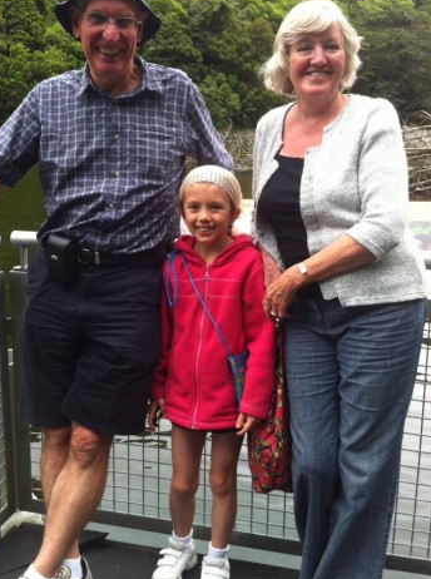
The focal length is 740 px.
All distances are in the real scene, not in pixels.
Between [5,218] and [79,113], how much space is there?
1715 centimetres

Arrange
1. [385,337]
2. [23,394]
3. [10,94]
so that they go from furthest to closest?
[10,94]
[23,394]
[385,337]

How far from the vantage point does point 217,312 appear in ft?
6.75

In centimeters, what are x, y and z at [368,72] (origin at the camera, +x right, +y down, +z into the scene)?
(841, -1192, 4071)

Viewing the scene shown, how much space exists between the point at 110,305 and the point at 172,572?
862mm

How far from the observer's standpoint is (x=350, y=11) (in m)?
50.5

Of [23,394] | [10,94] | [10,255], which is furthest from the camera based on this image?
[10,94]

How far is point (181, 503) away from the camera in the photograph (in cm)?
224

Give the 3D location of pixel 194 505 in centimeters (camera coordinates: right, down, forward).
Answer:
(-6, 67, 231)

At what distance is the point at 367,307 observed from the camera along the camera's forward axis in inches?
72.4

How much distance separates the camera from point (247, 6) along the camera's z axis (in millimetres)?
52299

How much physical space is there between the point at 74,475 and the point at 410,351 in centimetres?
96

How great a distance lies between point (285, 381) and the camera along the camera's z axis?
2002mm

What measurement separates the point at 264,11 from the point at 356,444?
5649 centimetres

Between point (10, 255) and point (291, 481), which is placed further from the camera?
point (10, 255)

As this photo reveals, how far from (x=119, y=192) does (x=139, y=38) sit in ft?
1.61

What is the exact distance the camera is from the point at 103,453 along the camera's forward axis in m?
2.09

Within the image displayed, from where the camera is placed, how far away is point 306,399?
1950 mm

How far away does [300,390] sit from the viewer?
1960 millimetres

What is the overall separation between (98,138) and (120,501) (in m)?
1.28

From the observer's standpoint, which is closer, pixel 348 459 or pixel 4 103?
pixel 348 459

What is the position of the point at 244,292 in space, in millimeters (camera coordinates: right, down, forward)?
(81, 8, 2050)

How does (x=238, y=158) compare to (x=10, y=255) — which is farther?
(x=238, y=158)
